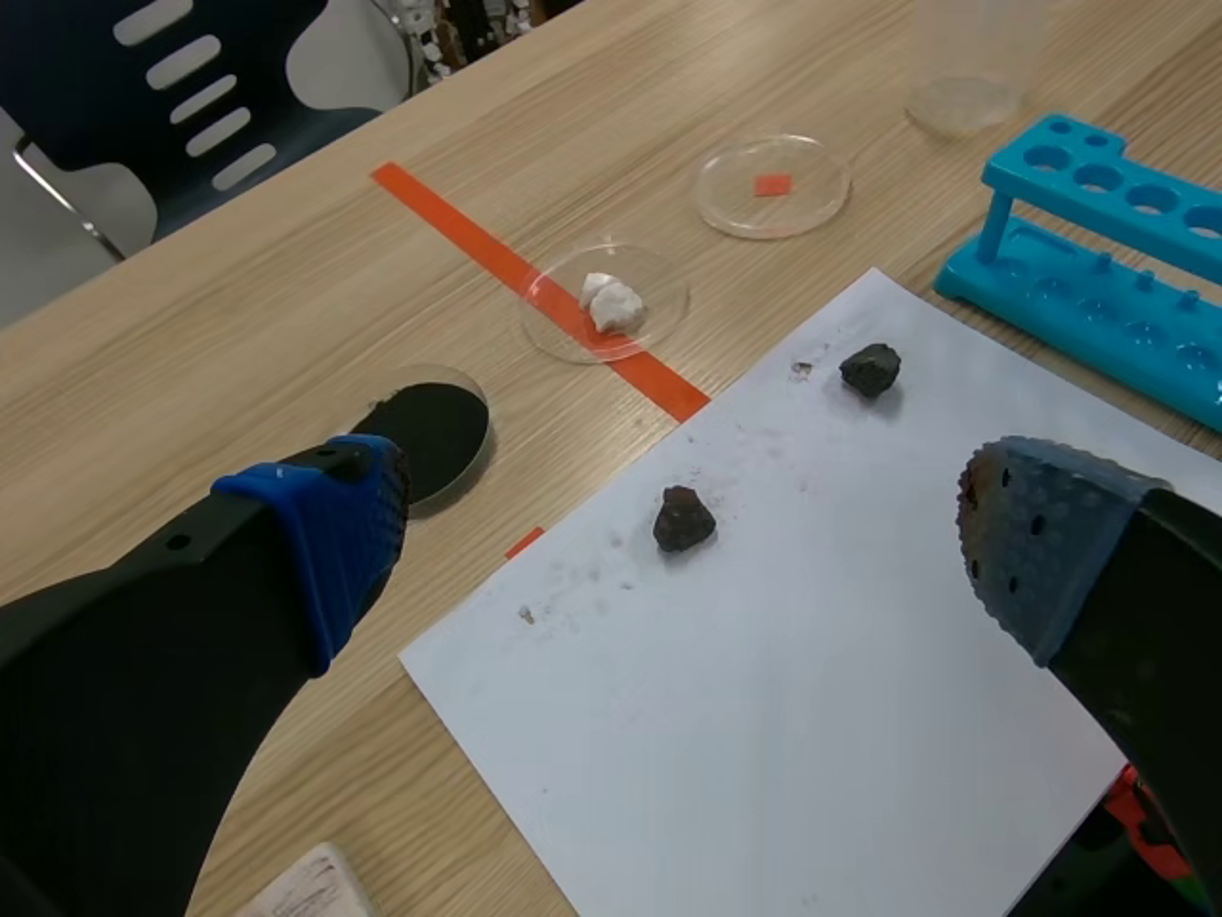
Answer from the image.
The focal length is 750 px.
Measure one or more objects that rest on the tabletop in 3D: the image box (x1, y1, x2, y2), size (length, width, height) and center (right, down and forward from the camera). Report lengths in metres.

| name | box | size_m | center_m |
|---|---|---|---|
| white eraser | [590, 281, 645, 332] | [0.025, 0.022, 0.015] | [0.003, -0.077, 0.398] |

